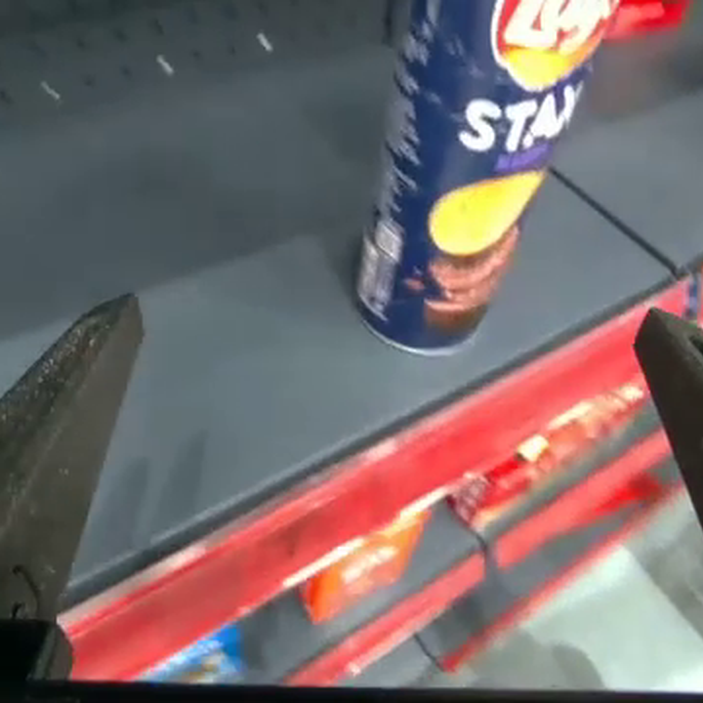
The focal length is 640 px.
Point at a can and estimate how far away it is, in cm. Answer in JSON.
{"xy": [491, 67], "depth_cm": 19.6}
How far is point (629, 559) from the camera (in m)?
1.274
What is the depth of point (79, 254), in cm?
31.8
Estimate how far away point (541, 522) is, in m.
0.747
